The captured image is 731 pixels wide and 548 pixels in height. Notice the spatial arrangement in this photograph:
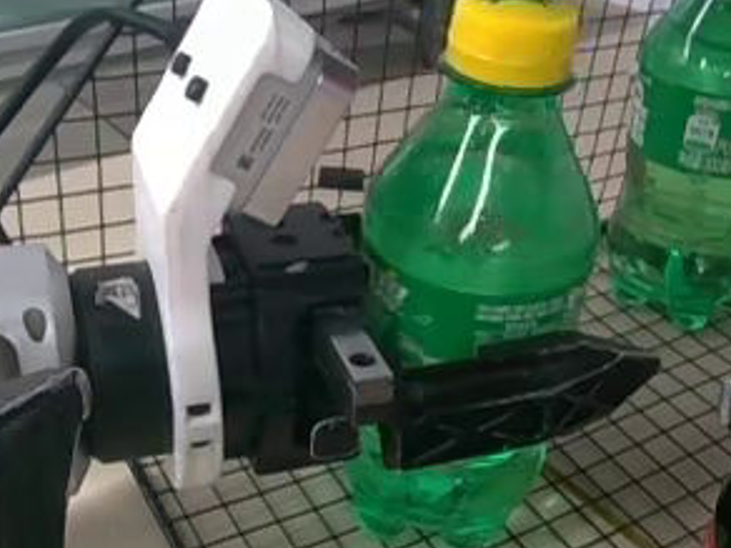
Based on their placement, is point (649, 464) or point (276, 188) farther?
point (649, 464)

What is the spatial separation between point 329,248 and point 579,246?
61mm

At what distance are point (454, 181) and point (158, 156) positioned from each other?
0.228 feet

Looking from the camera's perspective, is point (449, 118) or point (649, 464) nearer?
point (449, 118)

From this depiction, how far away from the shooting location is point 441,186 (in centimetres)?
23.9

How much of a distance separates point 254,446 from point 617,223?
217 mm

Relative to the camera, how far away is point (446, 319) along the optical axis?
0.798 ft

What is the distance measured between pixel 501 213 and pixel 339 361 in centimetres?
5.2

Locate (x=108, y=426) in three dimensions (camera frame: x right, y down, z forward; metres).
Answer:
(-0.059, 0.036, 0.227)

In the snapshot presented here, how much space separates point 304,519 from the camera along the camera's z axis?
296 millimetres

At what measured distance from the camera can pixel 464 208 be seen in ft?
0.78

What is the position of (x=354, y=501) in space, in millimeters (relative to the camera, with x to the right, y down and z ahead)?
(-3, 69, 299)

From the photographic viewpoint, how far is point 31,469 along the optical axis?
8.1 cm

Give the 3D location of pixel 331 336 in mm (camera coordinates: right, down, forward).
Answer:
(-8, 15, 228)

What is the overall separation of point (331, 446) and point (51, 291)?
3.03 inches

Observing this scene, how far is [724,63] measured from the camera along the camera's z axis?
1.118 feet

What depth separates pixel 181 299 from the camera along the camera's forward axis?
21.6 centimetres

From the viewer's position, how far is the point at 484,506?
28.4 centimetres

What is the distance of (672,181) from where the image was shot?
0.37 meters

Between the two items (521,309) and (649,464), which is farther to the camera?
(649,464)
